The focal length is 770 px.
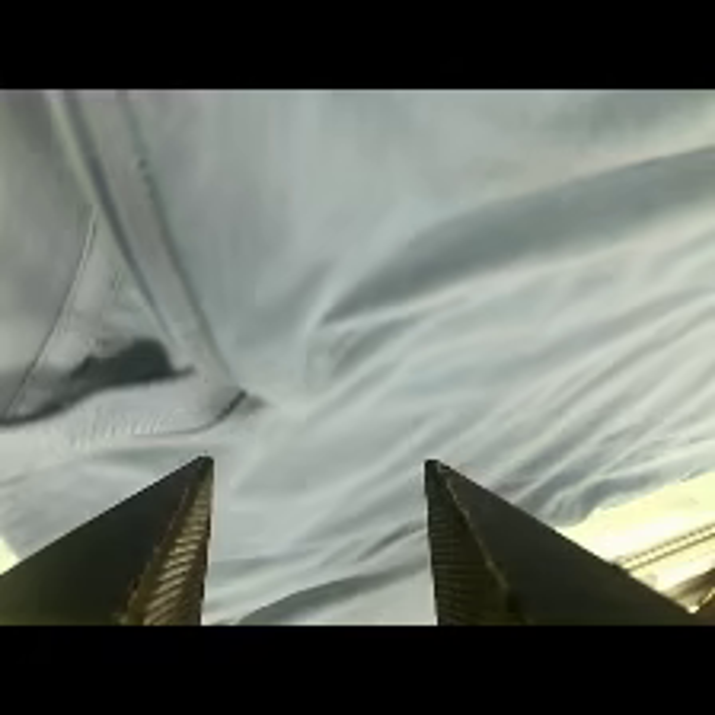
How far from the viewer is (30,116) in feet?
0.479

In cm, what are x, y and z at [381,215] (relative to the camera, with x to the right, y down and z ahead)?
(1.3, -4.2, 20.8)

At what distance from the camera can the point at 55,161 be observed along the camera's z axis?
0.155 m

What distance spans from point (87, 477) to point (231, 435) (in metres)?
0.045

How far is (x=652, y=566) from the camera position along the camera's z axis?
0.595 meters

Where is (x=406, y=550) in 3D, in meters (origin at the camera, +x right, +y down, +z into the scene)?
(0.036, 0.087, 0.369)

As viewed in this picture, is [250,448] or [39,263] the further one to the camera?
[250,448]

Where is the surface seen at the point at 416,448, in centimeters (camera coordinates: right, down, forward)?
(3.3, 3.1, 30.5)

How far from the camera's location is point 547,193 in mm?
232

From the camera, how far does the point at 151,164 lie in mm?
165

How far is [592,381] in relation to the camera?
334 mm

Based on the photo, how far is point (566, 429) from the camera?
0.356 meters

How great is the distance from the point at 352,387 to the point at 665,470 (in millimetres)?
281

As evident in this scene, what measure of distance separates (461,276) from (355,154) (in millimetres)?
68

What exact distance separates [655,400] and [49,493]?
28.9 cm

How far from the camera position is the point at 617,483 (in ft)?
1.426

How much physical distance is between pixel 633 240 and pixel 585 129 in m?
0.067

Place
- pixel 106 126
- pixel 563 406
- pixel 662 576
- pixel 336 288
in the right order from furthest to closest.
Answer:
pixel 662 576, pixel 563 406, pixel 336 288, pixel 106 126

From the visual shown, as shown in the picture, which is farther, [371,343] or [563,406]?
[563,406]

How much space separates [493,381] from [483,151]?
111 mm

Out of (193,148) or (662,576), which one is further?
(662,576)

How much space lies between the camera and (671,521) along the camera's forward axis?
0.535m

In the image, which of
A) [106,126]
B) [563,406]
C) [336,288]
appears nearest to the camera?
[106,126]
